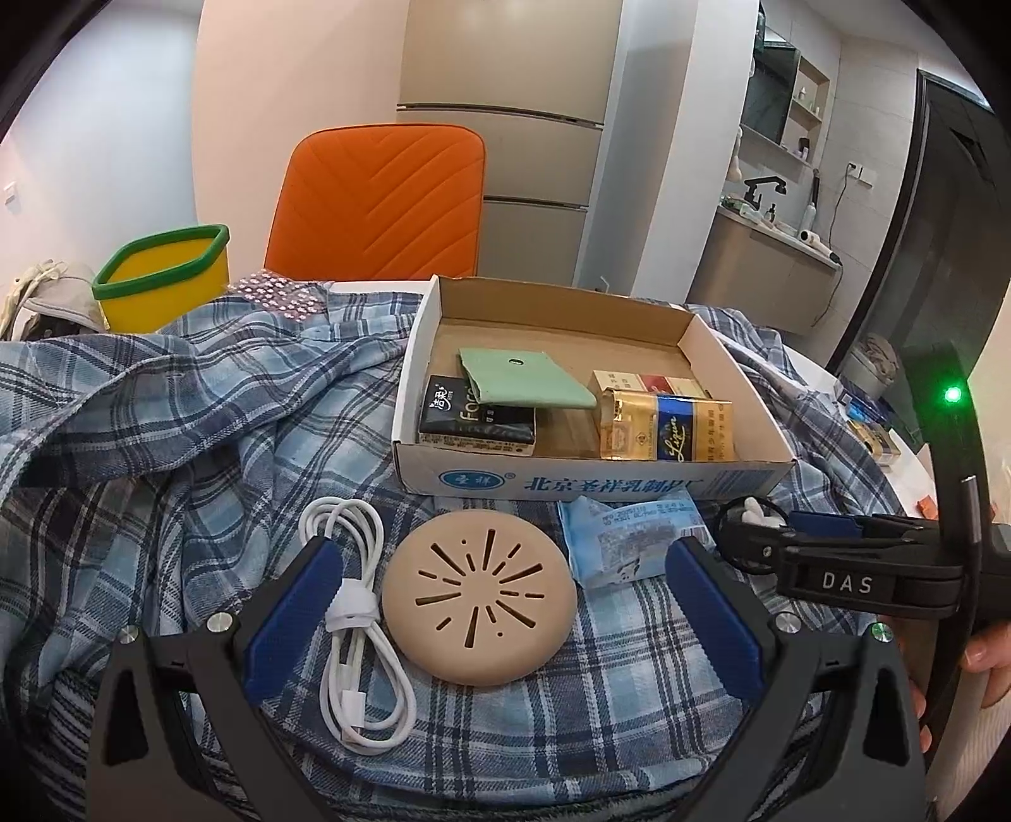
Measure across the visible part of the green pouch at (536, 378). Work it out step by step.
Actual span ≈ 7.1 cm
Edges: (465, 375), (578, 381)
Apparent span = √((578 − 465)² + (381 − 375)²) = 113 px
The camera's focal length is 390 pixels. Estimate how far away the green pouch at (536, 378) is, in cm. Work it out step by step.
Distance = focal length × actual span / apparent span = 390 × 7.1 / 113 = 24.5 cm
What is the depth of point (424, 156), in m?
0.456
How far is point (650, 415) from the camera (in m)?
0.208
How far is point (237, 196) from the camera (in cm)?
107.5
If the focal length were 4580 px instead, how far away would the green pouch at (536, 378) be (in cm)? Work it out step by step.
Distance = focal length × actual span / apparent span = 4580 × 7.1 / 113 = 287.8 cm
